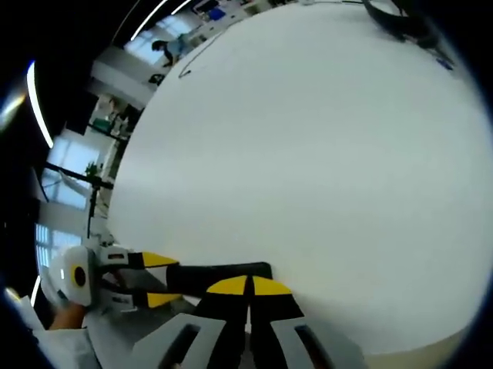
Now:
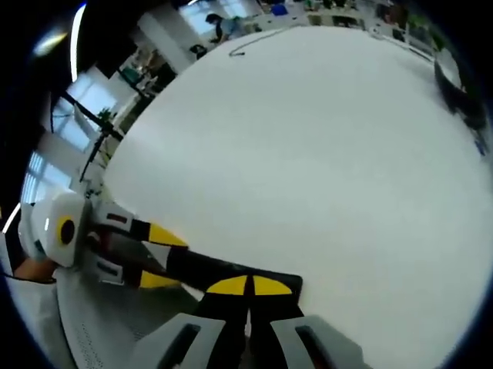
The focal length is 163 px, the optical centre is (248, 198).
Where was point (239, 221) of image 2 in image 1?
[211, 226]
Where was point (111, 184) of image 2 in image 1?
[114, 230]
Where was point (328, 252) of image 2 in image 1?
[296, 230]
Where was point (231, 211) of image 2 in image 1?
[204, 220]
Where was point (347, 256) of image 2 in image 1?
[318, 228]
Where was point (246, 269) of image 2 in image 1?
[221, 267]
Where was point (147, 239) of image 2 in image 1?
[144, 266]
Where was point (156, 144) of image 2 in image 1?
[139, 181]
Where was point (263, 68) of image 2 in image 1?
[207, 78]
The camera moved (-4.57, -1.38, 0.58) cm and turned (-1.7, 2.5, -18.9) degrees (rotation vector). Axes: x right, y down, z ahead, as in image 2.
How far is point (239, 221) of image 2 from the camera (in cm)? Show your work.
Match in image 1: (211, 226)
Lens distortion: small
Without the rotation = (211, 226) rotated by (1.7, -2.5, 18.9) degrees = (197, 207)
Parallax in x = 197 − 239 = -42 px
Pixels from centre = 197 − 248 = -51 px
Depth = (focal length × move right − pixels from centre × move ahead) / parallax = (163 × (-4.57) − (-51) × 0.58) / (-42) = (-744.91 − (-29.58)) / (-42) = -715.33 / (-42) = 17.0 cm
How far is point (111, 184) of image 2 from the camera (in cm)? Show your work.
Match in image 1: (114, 230)
Lens distortion: too large to triangulate
Depth ≈ 40.2 cm
